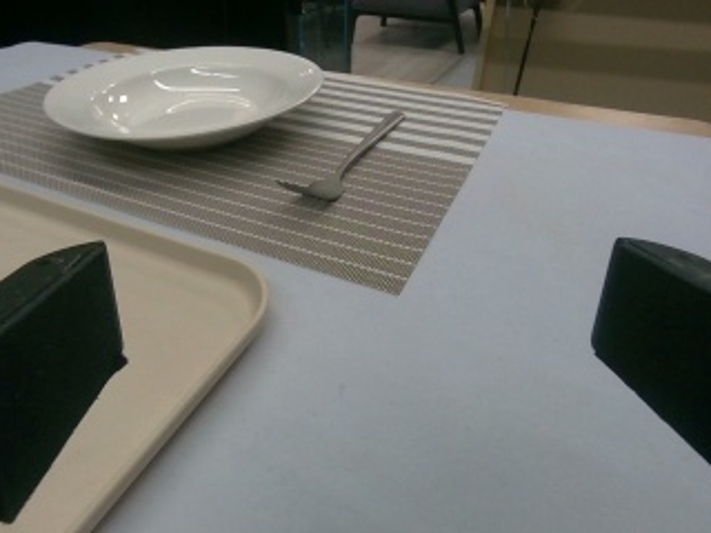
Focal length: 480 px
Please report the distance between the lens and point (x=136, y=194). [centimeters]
30 cm
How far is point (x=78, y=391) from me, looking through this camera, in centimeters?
7 cm
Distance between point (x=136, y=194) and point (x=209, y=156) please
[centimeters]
7 cm
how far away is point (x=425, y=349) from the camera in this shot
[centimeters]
21 cm
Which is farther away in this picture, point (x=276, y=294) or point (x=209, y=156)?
Point (x=209, y=156)
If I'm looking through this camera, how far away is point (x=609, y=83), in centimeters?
137 cm
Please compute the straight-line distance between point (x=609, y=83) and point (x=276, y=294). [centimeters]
145 cm
